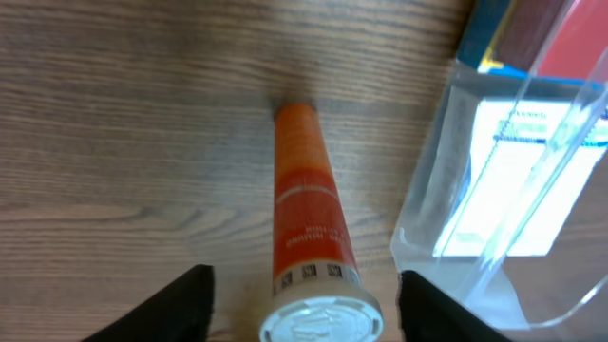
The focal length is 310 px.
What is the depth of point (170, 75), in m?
0.178
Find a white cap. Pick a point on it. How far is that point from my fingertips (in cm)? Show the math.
Where the fingertips would meet: pixel (301, 281), depth ≈ 9.5 cm
White cap: pixel (326, 312), depth ≈ 8.1 cm
Forward = object depth - fingertip depth = 8.1 - 9.5 = -1.4 cm
Right of the fingertips ≈ 0.7 cm
Down from the fingertips ≈ 0.3 cm
Total distance = sqrt(forward^2 + right^2 + down^2) = sqrt((-1.4)^2 + 0.7^2 + 0.3^2) = 1.6 cm
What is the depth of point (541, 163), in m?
0.175
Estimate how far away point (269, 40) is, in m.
0.171
